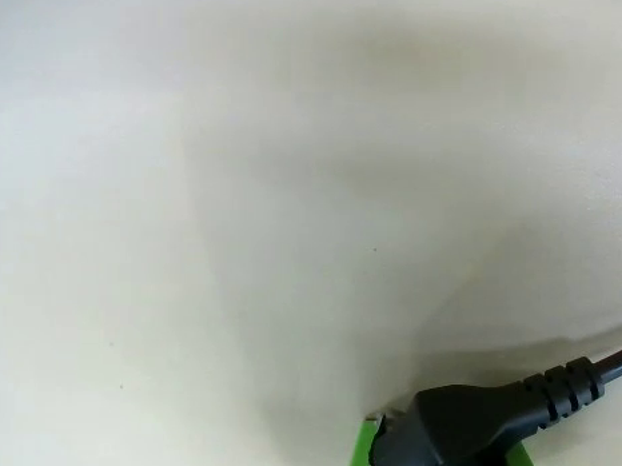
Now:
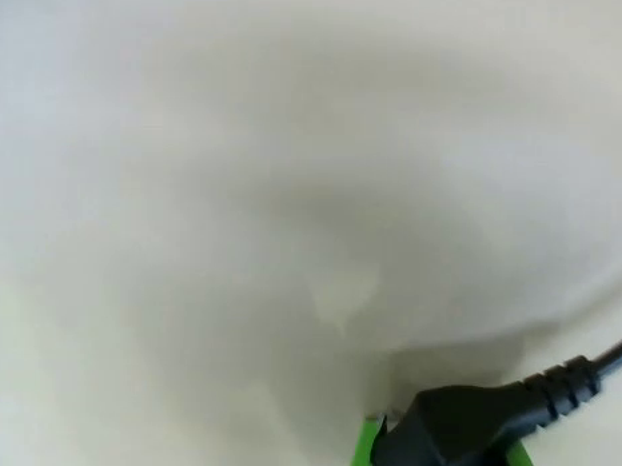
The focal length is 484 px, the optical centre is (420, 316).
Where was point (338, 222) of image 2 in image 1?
[616, 464]
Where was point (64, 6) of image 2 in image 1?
[333, 274]
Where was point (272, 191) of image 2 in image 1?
[568, 448]
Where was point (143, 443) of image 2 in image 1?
out of view
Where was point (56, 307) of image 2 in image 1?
out of view
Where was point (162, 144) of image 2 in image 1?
hidden
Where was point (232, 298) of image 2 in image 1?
out of view
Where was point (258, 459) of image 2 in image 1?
out of view
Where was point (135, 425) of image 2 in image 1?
out of view
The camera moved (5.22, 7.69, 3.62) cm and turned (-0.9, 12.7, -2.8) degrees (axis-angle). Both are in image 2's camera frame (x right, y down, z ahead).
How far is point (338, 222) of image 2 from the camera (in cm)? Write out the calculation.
Match in image 1: (616, 464)
Lens distortion: too large to triangulate
Estimated depth ≈ 12.9 cm
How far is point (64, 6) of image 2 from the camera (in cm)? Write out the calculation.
Match in image 1: (333, 274)
Lens distortion: too large to triangulate
Estimated depth ≈ 9.3 cm
